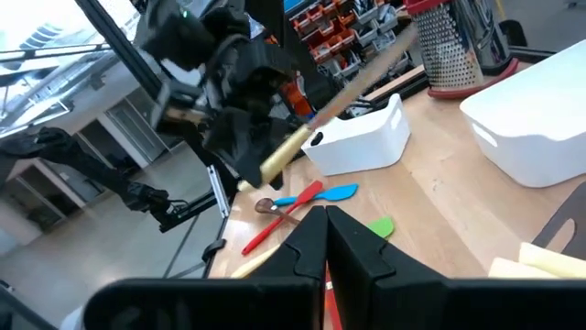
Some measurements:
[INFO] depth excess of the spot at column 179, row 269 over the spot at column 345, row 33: 0.47 m
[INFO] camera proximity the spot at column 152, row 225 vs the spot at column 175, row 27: The spot at column 175, row 27
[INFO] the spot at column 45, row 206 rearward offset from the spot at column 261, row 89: 4.41 m
